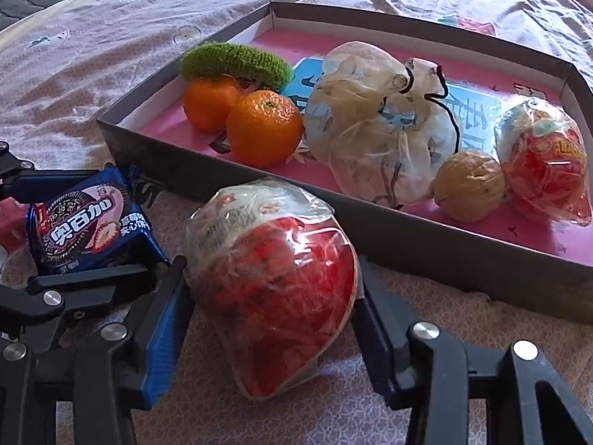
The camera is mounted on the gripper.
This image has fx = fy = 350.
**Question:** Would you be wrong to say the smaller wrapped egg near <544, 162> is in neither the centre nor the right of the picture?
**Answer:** Yes

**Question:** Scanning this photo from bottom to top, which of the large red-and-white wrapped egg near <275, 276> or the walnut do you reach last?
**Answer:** The walnut

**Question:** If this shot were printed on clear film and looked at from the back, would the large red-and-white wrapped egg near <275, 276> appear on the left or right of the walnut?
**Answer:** Right

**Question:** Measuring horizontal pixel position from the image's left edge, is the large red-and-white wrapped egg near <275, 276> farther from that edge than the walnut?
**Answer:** No

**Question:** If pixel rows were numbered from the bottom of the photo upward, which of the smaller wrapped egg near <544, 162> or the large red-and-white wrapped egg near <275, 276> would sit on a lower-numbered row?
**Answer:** The large red-and-white wrapped egg

